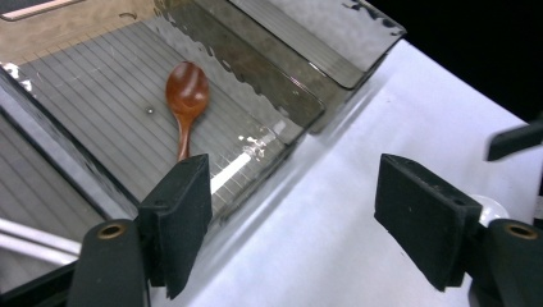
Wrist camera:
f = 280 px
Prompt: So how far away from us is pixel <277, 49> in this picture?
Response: about 257 mm

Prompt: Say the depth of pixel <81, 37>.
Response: about 287 mm

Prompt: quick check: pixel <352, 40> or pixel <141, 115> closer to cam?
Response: pixel <141, 115>

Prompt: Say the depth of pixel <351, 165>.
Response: about 301 mm

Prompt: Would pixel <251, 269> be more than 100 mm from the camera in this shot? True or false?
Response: true

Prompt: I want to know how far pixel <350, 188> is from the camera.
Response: about 285 mm

